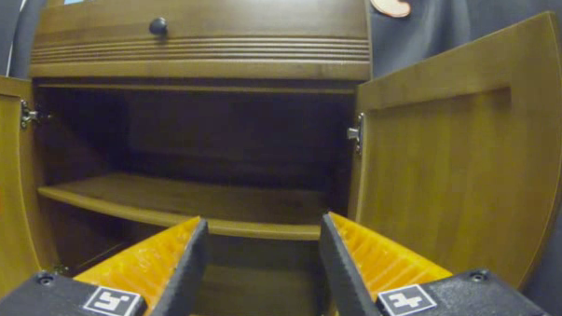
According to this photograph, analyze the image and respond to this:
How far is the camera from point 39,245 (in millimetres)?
406

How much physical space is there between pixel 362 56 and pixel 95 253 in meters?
0.746

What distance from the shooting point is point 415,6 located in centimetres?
103.3

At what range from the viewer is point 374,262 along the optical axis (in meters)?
0.108

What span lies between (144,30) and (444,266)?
1.550 ft

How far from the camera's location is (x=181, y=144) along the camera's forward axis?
726mm

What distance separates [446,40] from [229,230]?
117.5cm

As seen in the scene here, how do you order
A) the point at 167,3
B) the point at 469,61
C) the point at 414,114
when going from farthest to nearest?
the point at 167,3, the point at 414,114, the point at 469,61

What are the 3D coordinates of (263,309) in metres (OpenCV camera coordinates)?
(-0.032, 0.396, 0.598)

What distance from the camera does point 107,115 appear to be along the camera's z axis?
637mm

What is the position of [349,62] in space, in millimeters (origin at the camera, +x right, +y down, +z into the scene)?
(93, -138, 365)

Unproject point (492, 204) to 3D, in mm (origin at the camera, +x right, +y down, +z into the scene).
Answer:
(120, 37, 138)

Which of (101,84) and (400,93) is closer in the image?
(400,93)

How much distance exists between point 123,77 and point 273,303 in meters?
0.612

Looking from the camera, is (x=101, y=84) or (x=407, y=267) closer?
(x=407, y=267)

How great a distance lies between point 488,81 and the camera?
136 mm

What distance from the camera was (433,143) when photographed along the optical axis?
206 mm

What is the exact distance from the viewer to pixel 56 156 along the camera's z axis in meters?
0.465

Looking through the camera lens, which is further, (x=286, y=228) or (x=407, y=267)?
(x=286, y=228)

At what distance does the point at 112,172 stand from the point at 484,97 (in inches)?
29.23

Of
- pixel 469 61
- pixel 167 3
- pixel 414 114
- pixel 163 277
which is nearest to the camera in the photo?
pixel 163 277

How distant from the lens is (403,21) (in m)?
1.041

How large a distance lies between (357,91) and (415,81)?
0.487 ft
